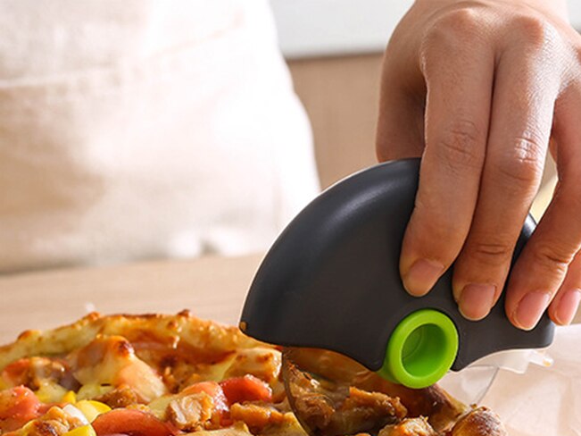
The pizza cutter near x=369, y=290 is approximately 8 centimetres in width.
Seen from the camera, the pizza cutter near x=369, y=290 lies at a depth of 52 centimetres.
